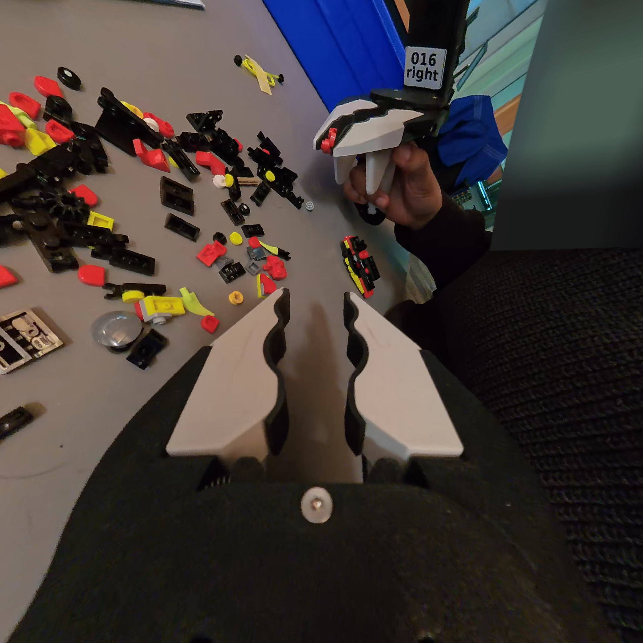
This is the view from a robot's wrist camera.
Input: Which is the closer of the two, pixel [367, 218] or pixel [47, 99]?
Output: pixel [47, 99]
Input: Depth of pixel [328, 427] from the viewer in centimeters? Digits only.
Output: 18.5
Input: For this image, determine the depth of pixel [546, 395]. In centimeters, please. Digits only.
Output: 17.1
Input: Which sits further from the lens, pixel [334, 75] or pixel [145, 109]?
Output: pixel [334, 75]
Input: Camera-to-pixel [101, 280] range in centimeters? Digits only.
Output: 10.8
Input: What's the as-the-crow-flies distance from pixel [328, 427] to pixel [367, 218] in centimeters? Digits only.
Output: 25.3
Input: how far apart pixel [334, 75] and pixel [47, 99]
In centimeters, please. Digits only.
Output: 35.3
